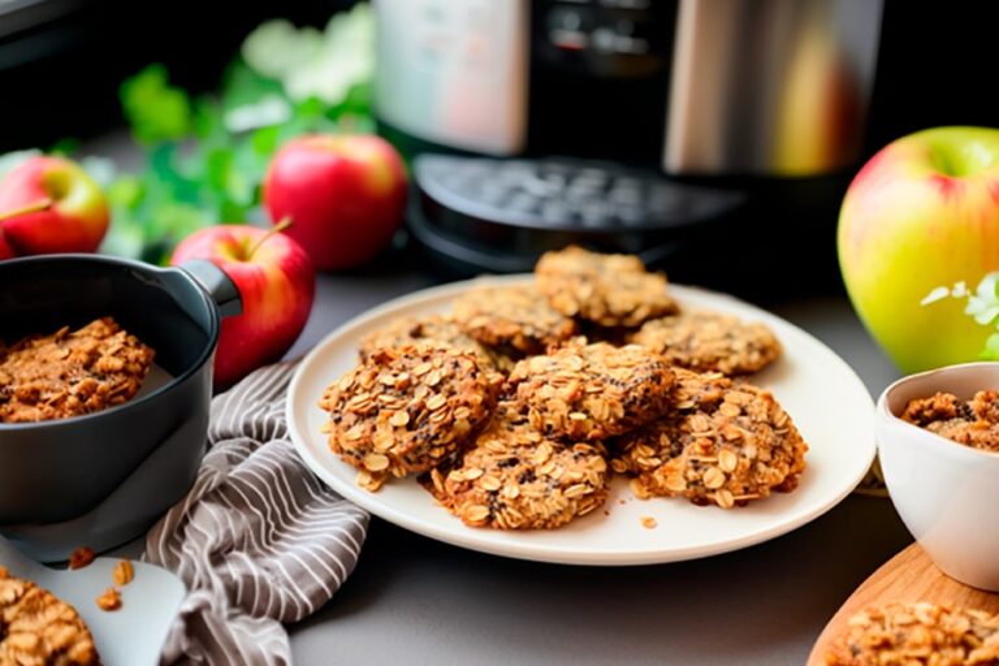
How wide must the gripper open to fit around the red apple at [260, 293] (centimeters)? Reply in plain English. A grasp on the red apple at [260, 293] requires a jaw opening of about 7 centimeters.
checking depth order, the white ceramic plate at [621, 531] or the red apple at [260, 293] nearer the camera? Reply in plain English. Comparing the white ceramic plate at [621, 531] with the red apple at [260, 293], the nearer to the camera is the white ceramic plate.
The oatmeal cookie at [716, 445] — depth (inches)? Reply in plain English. In this image, the depth of the oatmeal cookie at [716, 445] is roughly 29 inches.
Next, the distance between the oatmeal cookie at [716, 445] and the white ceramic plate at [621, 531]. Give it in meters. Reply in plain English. The actual distance between the oatmeal cookie at [716, 445] and the white ceramic plate at [621, 531] is close to 0.05 meters.
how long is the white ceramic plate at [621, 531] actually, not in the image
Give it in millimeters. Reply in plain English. End to end, the white ceramic plate at [621, 531] spans about 243 millimeters.
